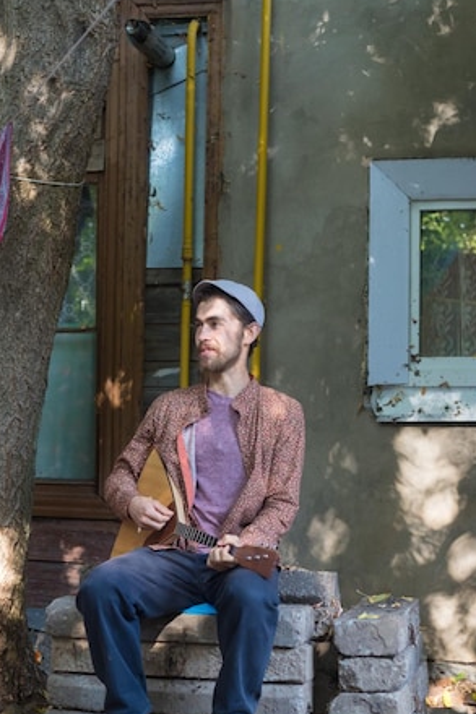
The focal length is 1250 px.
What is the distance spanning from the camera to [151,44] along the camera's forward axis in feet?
21.8

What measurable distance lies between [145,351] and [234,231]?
813mm

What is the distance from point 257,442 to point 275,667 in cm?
83

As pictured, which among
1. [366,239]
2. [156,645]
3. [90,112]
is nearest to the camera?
[156,645]

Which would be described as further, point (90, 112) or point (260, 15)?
point (260, 15)

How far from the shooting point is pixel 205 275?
6.73 metres

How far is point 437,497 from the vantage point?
254 inches

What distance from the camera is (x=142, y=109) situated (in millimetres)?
6914

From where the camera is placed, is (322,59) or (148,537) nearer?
(148,537)

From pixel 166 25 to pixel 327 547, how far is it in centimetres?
301

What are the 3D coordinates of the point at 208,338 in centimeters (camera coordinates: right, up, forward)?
(-11, 7, 471)

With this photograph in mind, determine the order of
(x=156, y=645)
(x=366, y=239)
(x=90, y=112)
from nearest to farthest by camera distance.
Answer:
(x=156, y=645)
(x=90, y=112)
(x=366, y=239)

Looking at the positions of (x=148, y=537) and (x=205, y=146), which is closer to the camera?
(x=148, y=537)

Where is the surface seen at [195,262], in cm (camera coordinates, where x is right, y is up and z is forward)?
(-23, 51, 680)

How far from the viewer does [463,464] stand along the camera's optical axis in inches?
253

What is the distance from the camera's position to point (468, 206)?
6.58 metres

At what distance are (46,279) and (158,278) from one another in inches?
55.5

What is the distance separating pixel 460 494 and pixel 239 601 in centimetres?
254

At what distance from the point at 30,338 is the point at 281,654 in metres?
1.90

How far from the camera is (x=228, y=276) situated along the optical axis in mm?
6707

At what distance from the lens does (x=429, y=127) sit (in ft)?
21.7

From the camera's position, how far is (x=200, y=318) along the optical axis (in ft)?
15.7

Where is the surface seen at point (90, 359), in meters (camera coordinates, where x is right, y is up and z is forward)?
(-0.83, -0.01, 7.03)
